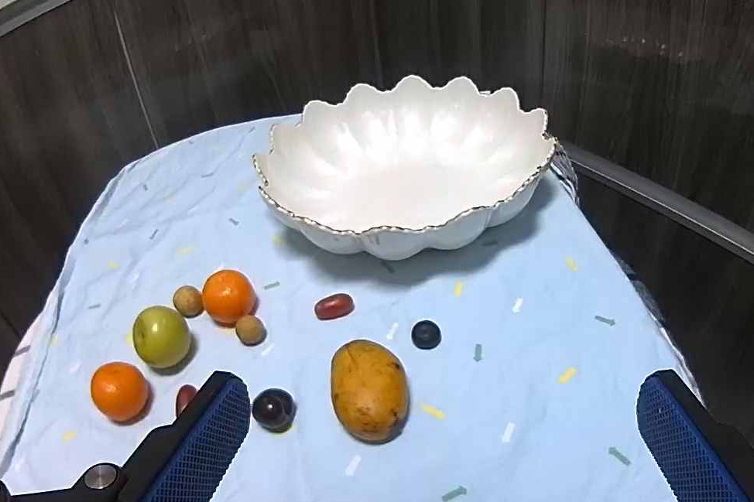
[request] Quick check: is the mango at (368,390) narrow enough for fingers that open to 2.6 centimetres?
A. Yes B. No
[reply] B
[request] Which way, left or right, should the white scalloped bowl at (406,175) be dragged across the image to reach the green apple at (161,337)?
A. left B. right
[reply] A
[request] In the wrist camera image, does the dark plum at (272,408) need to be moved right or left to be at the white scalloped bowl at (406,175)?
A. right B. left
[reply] A
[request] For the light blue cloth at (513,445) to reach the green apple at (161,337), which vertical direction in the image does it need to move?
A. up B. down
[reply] A
